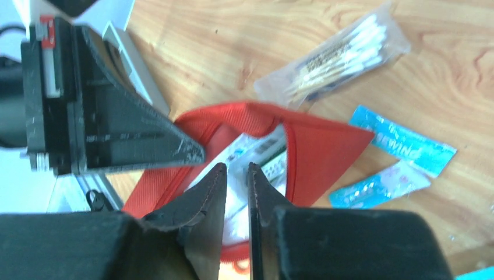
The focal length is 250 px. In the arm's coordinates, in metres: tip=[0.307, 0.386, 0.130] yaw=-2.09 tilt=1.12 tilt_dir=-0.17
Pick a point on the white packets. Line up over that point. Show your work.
White packets: at (257, 152)
Where the gripper would land: (273, 169)
Error right in the picture ≈ -0.007 m
Error up in the picture ≈ 0.013 m
Picture right, in the arm's axes = (cos(yaw), sin(yaw)) = (cos(-2.09), sin(-2.09)) = (-0.496, -0.868)
Picture up, in the arm's axes = (-sin(yaw), cos(yaw)) = (0.868, -0.496)
Move = error right × picture right + error up × picture up = -0.007 × (-0.496, -0.868) + 0.013 × (0.868, -0.496) = (0.015, 0.000) m
Target = tip + move = (0.307, 0.386) + (0.015, 0.000) = (0.322, 0.386) m
Distance to move = √(0.015² + 0.000²) = 0.015 m
Lined up before moving (within 0.02 m)? 0.015 < 0.02, so yes
